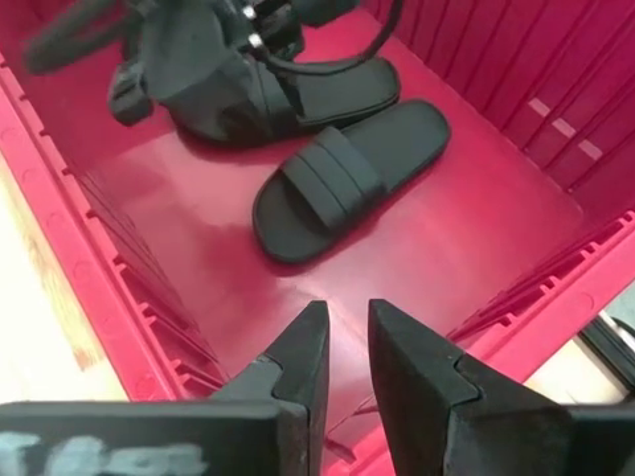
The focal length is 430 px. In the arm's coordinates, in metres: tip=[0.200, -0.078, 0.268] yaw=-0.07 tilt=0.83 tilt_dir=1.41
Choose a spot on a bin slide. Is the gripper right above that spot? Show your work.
Bin slide: at (345, 179)
Spot straight below the gripper: (291, 412)
Error right in the image ~ 0.043 m
Error up in the image ~ 0.192 m
Image right, in the arm's axes = (cos(yaw), sin(yaw)) = (cos(-0.07), sin(-0.07)) = (0.998, -0.070)
Image up, in the arm's axes = (-sin(yaw), cos(yaw)) = (0.070, 0.998)
Move = error right * image right + error up * image up = 0.043 * (0.998, -0.070) + 0.192 * (0.070, 0.998) = (0.056, 0.189) m
New position = tip + move = (0.200, -0.078) + (0.056, 0.189) = (0.256, 0.111) m
Distance to move = sqrt(0.056**2 + 0.189**2) = 0.197 m
Lined up (within 0.02 m)? 0.197 >= 0.02, so no
